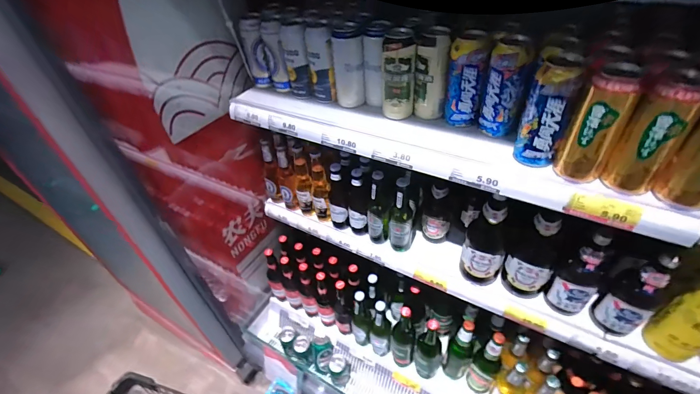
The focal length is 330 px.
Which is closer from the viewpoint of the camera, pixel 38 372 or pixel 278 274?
pixel 278 274

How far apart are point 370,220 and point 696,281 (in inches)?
25.10

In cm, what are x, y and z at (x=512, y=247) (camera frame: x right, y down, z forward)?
(35.0, 10.9, 71.1)

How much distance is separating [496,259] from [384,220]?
0.28m

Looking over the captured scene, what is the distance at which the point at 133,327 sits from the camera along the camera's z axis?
173.5 centimetres

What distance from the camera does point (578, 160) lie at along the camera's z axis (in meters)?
0.50

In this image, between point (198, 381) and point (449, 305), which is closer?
point (449, 305)

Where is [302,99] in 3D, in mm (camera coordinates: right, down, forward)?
(-117, -240, 821)

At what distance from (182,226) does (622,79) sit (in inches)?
55.26

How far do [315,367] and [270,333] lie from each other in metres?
0.29

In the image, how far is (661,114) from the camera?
413 millimetres

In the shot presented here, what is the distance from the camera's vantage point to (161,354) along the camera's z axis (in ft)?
5.80

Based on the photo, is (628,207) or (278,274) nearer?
(628,207)

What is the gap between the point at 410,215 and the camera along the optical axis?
2.726ft

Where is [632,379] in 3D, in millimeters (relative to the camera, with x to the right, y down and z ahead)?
(673, 433, 789)

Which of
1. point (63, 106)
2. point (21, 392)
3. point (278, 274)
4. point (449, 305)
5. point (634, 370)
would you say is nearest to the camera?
point (63, 106)

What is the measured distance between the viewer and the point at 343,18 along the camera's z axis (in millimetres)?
714

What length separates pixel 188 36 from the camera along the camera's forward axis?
0.75 metres

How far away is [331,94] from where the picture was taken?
2.562 feet

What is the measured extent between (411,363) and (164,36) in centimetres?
113.9

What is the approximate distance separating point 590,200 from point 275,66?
71.5 centimetres

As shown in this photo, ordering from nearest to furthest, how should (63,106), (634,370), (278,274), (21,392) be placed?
(63,106) → (634,370) → (278,274) → (21,392)

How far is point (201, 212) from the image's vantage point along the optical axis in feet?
4.42
